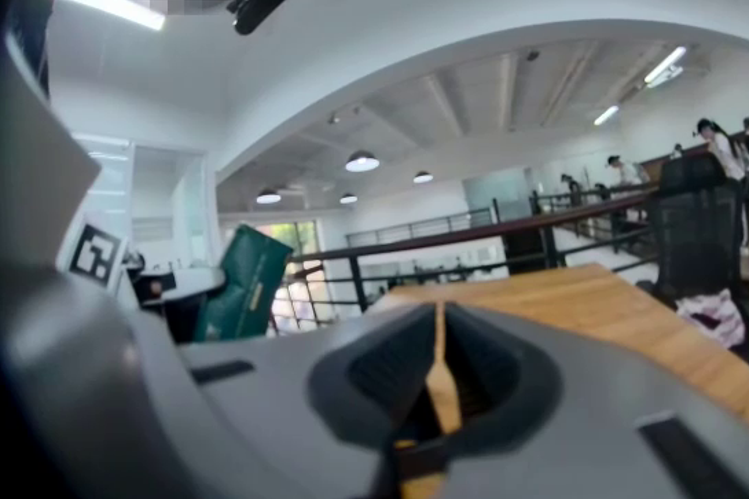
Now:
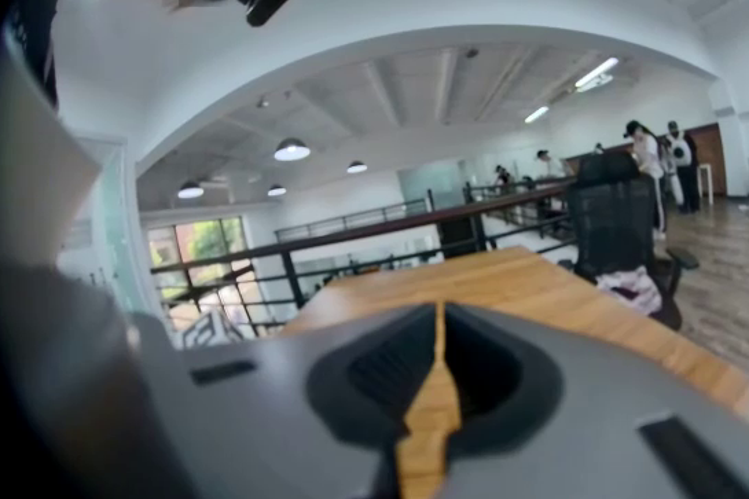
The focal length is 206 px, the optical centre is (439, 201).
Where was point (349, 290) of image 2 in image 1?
[411, 299]
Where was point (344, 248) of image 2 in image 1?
[409, 255]
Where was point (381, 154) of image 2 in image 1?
[447, 164]
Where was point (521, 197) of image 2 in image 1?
[596, 208]
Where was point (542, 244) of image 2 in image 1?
[618, 261]
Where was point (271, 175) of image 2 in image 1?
[343, 184]
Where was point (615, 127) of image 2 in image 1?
[687, 125]
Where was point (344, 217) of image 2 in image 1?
[410, 225]
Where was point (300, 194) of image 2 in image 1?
[370, 202]
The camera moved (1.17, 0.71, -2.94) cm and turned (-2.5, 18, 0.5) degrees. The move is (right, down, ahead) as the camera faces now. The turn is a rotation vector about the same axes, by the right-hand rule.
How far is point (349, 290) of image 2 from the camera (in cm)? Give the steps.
In image 1: (411, 299)
Lens distortion: too large to triangulate
Estimated depth: about 81.3 cm
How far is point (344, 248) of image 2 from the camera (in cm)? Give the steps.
In image 1: (409, 255)
Lens distortion: small
Corrected for the turn = (409, 255) rotated by (2.5, -18, -0.5) degrees = (339, 251)
Disparity in x = 339 - 344 = -5 px, too small to triangulate
Estimated depth: about 674.5 cm
